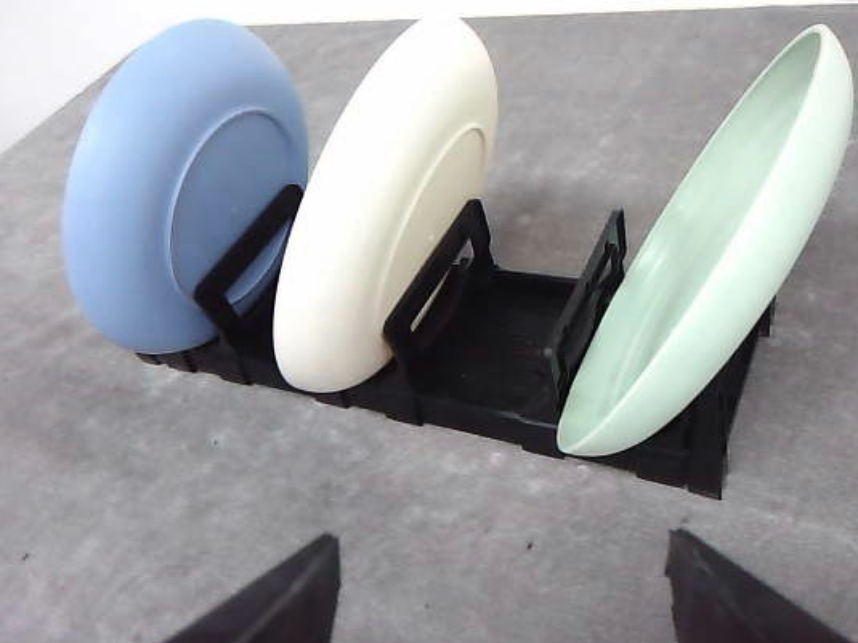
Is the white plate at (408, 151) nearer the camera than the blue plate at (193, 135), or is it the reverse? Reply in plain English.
When the white plate at (408, 151) and the blue plate at (193, 135) are compared by distance to the camera, the closer is the white plate.

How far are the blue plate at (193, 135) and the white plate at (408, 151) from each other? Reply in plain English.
distance from the blue plate at (193, 135) to the white plate at (408, 151) is roughly 4.9 in

